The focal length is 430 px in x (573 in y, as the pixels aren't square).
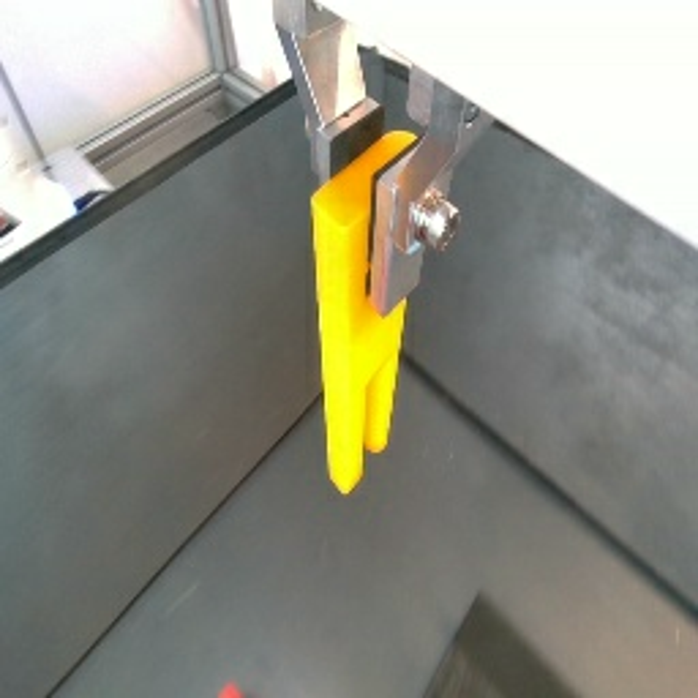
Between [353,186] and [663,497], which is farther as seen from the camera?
[663,497]

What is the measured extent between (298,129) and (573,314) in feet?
0.983

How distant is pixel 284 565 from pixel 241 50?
80.3cm

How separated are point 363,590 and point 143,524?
0.192 m

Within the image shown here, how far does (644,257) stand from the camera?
364 millimetres

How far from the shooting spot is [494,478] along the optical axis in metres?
0.409

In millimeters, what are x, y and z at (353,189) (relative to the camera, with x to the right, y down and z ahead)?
(4, -37, 130)

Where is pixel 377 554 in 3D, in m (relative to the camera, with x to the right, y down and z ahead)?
(0.033, 0.135, 0.377)

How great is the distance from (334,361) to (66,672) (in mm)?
319

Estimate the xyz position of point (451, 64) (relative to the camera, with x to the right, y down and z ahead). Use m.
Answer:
(0.020, -0.040, 0.078)

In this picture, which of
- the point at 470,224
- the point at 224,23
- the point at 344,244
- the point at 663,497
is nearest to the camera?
the point at 344,244

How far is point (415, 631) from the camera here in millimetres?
346

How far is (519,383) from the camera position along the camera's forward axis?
41.1 cm

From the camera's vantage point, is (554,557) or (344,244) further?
(554,557)

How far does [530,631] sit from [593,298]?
0.223 m

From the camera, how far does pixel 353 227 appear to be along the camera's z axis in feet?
0.416

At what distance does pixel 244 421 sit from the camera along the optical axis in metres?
0.406

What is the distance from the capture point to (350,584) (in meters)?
0.365

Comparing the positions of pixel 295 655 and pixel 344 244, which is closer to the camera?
pixel 344 244

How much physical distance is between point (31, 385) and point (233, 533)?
0.184m

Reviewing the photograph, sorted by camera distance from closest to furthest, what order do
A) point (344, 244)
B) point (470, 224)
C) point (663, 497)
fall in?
point (344, 244)
point (663, 497)
point (470, 224)

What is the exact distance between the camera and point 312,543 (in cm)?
38.2

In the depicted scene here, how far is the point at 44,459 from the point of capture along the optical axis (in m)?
0.322
